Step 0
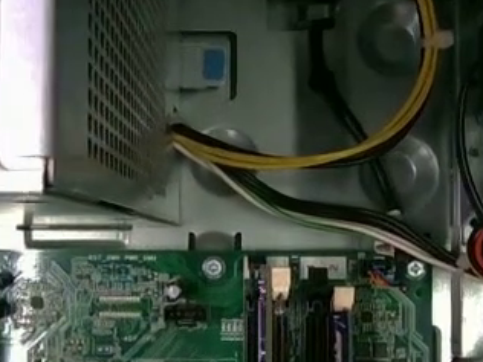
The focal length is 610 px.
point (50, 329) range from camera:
21.5 centimeters
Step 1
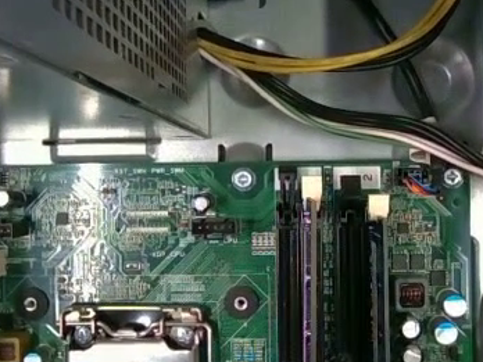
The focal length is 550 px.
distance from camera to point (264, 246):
19.2 centimeters
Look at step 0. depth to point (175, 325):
21.5 centimeters
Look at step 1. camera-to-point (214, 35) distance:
18.1 centimeters
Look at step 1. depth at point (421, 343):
17.9 centimeters
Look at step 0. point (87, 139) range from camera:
9.9 centimeters
